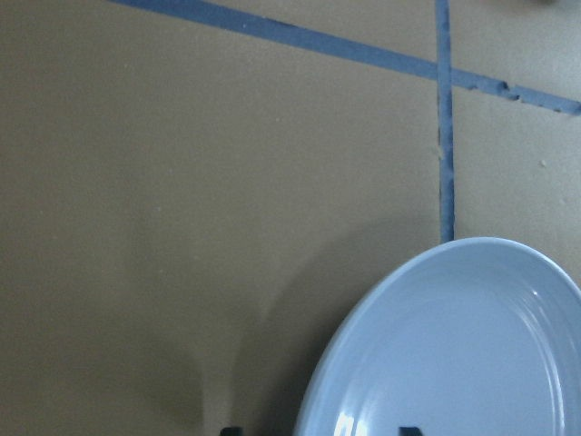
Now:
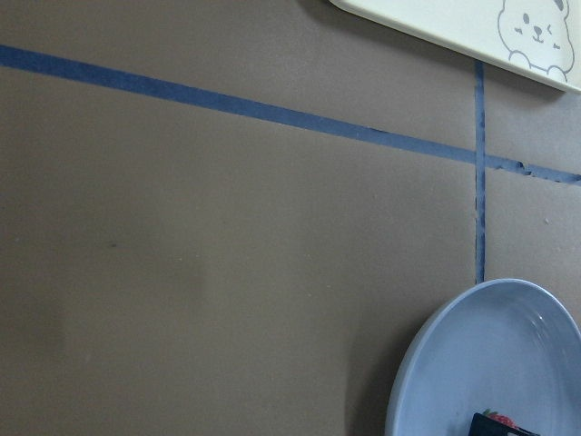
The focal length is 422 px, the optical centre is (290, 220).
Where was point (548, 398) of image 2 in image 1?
[551, 405]
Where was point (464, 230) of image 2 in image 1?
[422, 173]
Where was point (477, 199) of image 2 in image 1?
[442, 130]
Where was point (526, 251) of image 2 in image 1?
[516, 204]
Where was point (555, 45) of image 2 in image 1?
out of view
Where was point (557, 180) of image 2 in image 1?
[557, 109]
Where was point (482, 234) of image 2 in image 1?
[450, 180]
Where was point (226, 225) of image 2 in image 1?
out of view
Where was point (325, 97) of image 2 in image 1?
out of view
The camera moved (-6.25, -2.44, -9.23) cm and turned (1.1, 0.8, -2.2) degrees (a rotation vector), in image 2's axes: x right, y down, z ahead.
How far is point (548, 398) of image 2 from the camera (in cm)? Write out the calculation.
Match in image 1: (551, 405)
Lens distortion: small
Corrected for the turn = (551, 405) rotated by (-1.1, -0.8, 2.2) degrees = (538, 423)
Shift in y = 423 - 398 = 25 px
Pixels from centre = 423 - 220 = 203 px
Depth = (focal length * move down - pixels from centre * move ahead) / shift = (422 * (-2.44) - 203 * (-9.23)) / 25 = (-1029.68 - (-1873.69)) / 25 = 844.01 / 25 = 33.8 cm
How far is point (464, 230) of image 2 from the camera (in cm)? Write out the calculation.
Match in image 1: (422, 173)
Lens distortion: small
Corrected for the turn = (422, 173) rotated by (-1.1, -0.8, 2.2) degrees = (417, 186)
Shift in x = 417 - 464 = -47 px
Pixels from centre = 417 - 290 = 127 px
Depth = (focal length * move right - pixels from centre * move ahead) / shift = (422 * (-6.25) - 127 * (-9.23)) / (-47) = (-2637.5 - (-1172.21)) / (-47) = -1465.29 / (-47) = 31.2 cm
